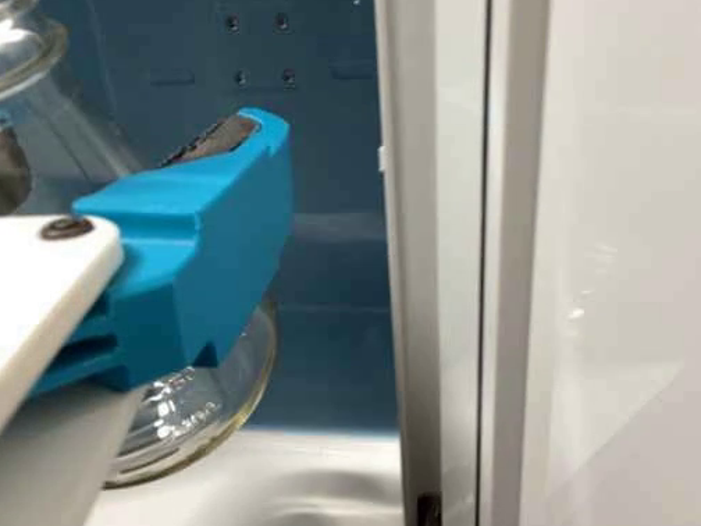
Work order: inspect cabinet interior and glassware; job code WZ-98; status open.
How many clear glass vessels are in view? One
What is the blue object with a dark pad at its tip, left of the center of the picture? A gripper finger
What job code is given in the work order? WZ-98
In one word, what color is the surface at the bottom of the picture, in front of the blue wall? White
Nearer to camera: the spot at (x=187, y=39), or the spot near (x=651, y=259)? spot near (x=651, y=259)
